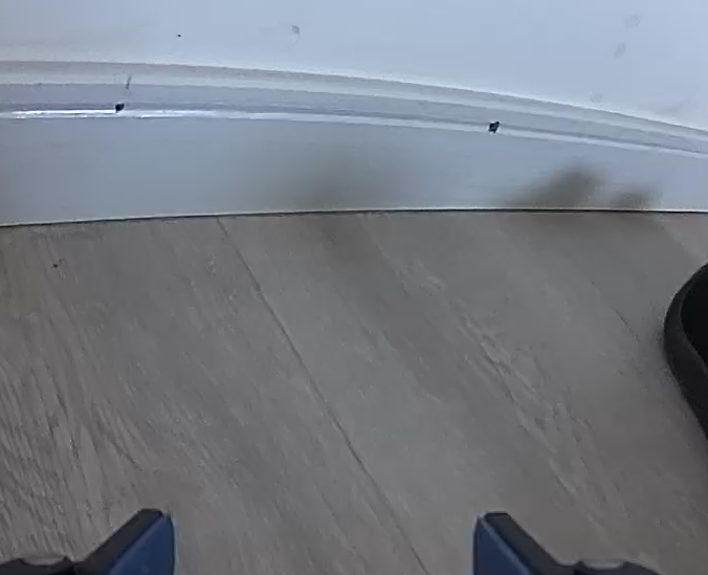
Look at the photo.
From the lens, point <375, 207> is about 15 inches away.
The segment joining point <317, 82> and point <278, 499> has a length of 7 inches.
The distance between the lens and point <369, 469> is 10 inches.
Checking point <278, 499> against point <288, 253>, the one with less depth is point <278, 499>.
